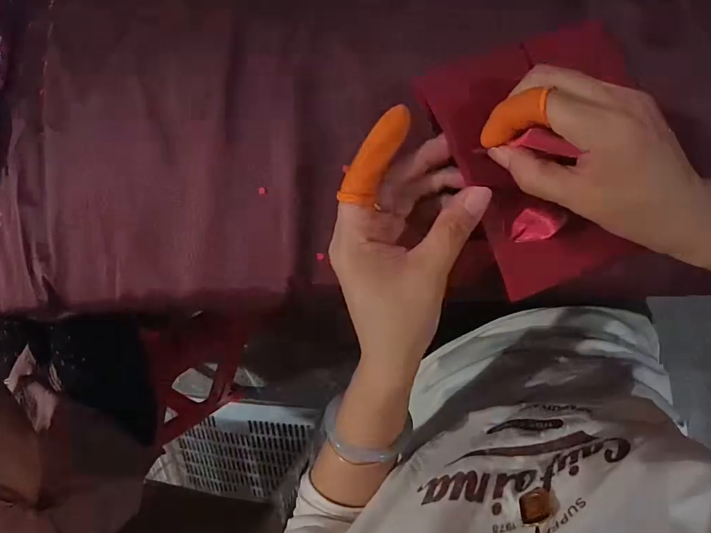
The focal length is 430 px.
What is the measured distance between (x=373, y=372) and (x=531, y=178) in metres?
0.145

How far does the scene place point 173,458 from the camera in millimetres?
1311

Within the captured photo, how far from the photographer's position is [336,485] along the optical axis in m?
0.306

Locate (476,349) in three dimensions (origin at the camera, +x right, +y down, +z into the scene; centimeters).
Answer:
(13.2, 8.8, 44.3)

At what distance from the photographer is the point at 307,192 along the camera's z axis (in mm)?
271

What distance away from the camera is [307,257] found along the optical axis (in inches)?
11.10

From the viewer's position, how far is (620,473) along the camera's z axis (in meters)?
0.184

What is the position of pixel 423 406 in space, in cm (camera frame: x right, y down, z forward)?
(7.1, 14.4, 41.9)

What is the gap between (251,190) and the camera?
0.282m

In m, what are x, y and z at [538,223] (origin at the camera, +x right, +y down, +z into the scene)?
(0.100, -0.026, 0.218)

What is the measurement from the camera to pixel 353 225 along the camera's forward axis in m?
0.220

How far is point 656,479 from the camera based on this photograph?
0.165 m

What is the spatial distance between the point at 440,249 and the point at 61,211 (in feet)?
1.130

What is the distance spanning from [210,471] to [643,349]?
1368mm

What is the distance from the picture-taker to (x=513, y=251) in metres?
0.231

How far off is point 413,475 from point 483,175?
21.5cm
